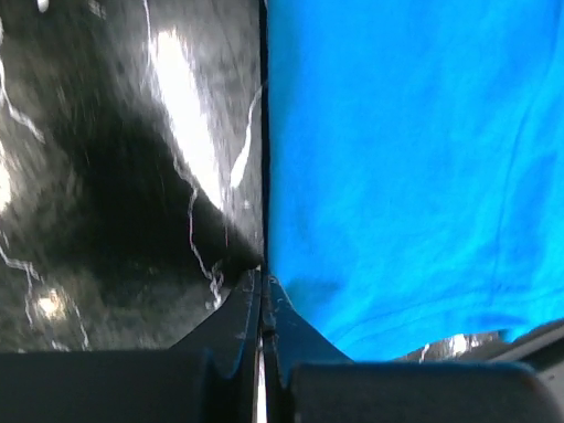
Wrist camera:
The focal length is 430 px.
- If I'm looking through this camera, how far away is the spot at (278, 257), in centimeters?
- 14.9 centimeters
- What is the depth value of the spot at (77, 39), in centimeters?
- 10.7 centimeters
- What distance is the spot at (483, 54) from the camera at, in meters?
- 0.146 meters
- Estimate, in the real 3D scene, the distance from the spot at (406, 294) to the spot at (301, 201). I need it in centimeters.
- 6.4 centimeters
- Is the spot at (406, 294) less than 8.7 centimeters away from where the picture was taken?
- no
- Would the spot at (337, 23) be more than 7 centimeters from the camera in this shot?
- yes
